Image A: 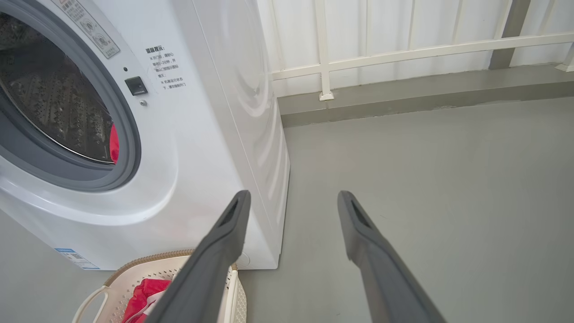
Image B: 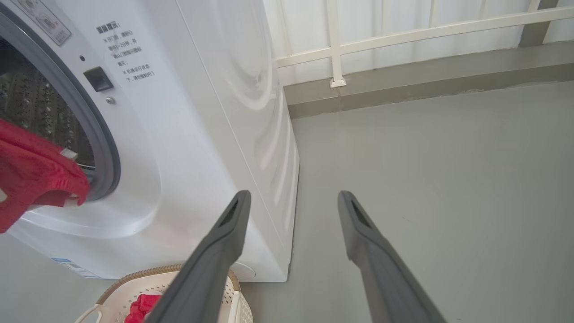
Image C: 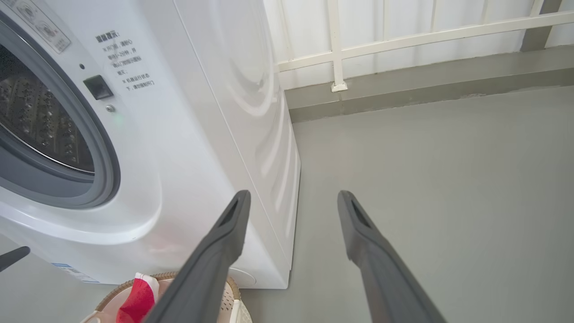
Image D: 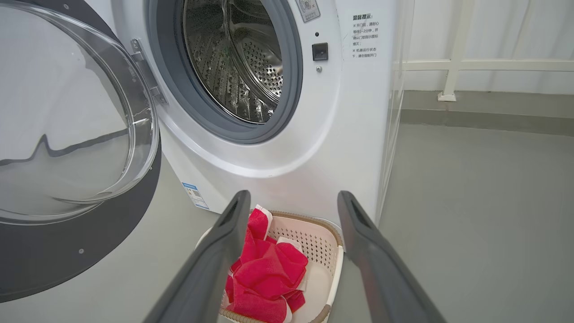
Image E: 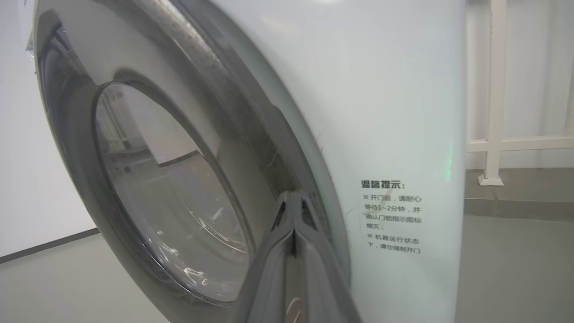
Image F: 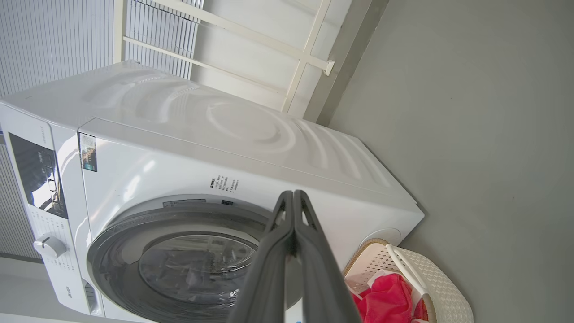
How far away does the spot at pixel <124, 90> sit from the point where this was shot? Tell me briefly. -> 19.9 inches, roughly.
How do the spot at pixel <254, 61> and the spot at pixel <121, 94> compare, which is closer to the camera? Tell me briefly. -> Looks like the spot at pixel <121, 94>.
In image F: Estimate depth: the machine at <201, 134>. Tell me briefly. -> About 18.2 inches.
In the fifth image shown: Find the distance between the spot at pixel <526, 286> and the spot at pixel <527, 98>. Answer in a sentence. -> I'd say 22.5 inches.
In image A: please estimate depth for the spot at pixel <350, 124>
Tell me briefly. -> Looks like 45.3 inches.
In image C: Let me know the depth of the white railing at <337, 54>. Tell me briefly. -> Looks like 40.5 inches.
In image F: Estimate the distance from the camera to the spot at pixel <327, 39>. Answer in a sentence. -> I'd say 51.1 inches.
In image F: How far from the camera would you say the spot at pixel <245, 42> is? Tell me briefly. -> About 47.3 inches.
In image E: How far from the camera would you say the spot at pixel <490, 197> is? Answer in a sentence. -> The spot at pixel <490, 197> sits about 30.9 inches away.
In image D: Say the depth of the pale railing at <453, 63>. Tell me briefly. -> 38.7 inches.
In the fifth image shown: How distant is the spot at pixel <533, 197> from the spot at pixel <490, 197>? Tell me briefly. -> About 5.0 inches apart.
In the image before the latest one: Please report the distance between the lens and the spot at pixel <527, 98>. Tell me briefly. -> Approximately 26.0 inches.
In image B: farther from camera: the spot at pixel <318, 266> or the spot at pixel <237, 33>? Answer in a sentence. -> The spot at pixel <318, 266> is further.
